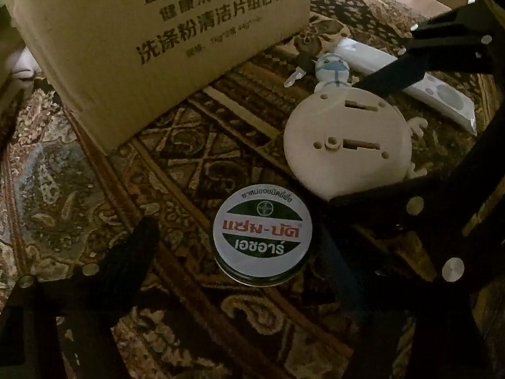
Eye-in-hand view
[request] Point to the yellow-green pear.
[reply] No yellow-green pear in view, so I can't say.
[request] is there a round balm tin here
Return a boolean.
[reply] true
